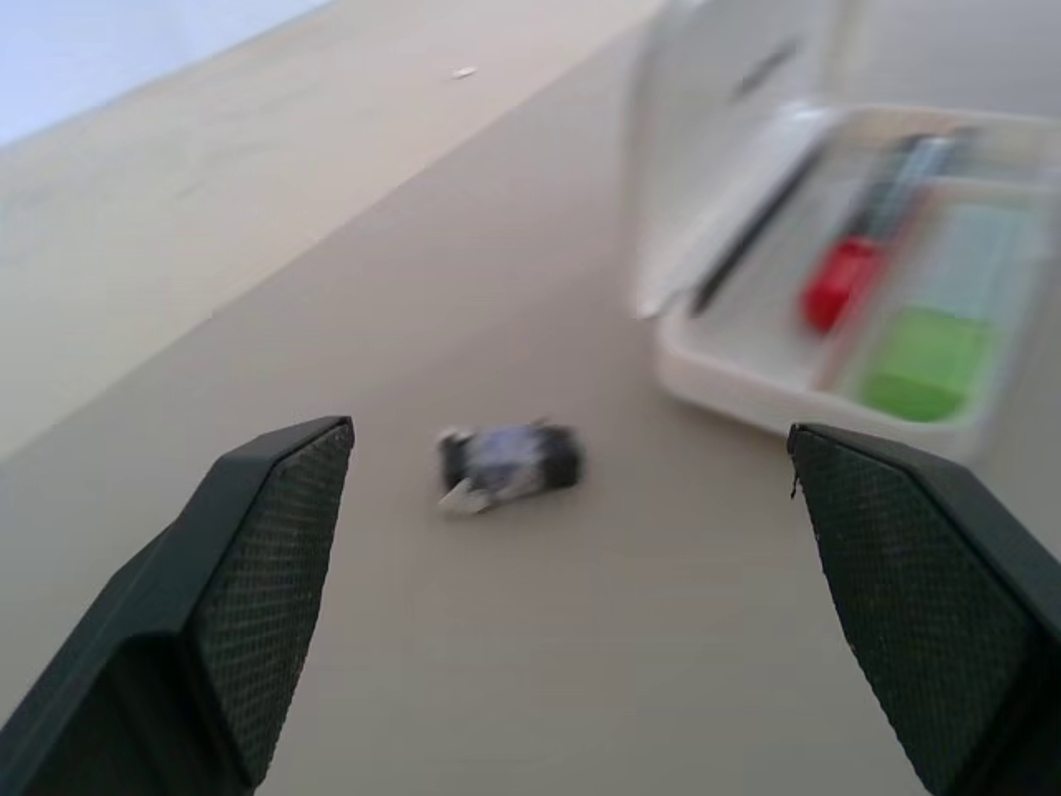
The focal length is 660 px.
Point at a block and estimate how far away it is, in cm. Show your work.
Pixel: (513, 461)
Opposite edges: (439, 474), (583, 462)
Size in the image = sqrt((583 - 439)**2 + (474 - 462)**2) = 144 px
Actual size ~ 4.1 cm
Distance = focal length * actual size / size in the image = 660 * 4.1 / 144 = 18.8 cm
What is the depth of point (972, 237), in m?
0.232
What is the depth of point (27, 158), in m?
0.502
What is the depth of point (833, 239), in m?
0.248
